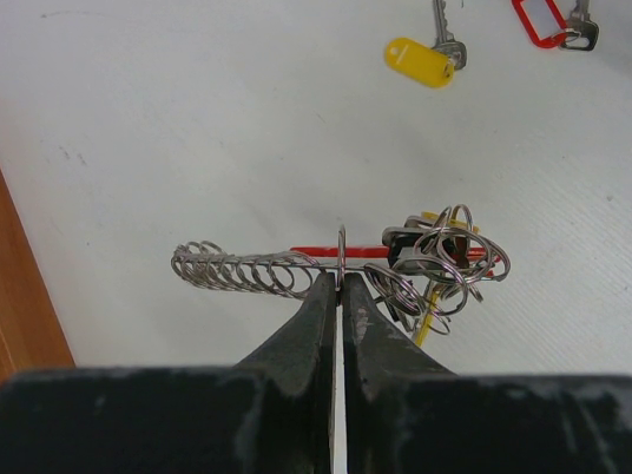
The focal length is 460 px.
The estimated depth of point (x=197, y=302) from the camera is 33.0cm.
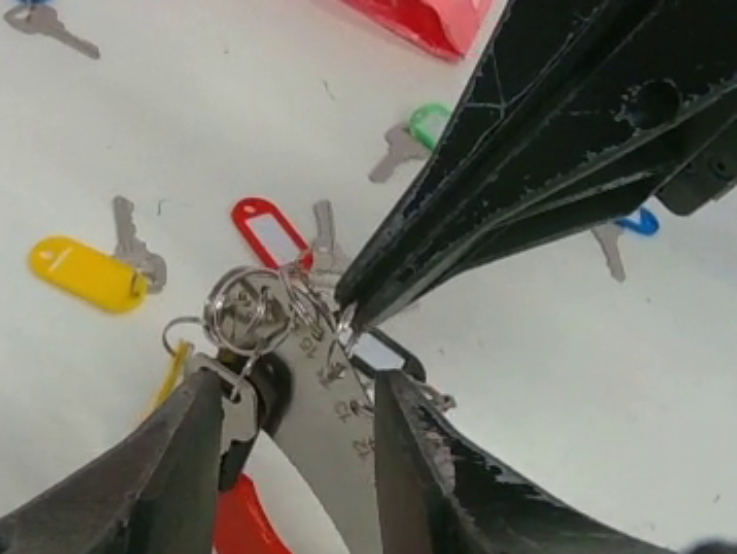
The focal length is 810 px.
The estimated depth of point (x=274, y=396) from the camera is 19.8cm.
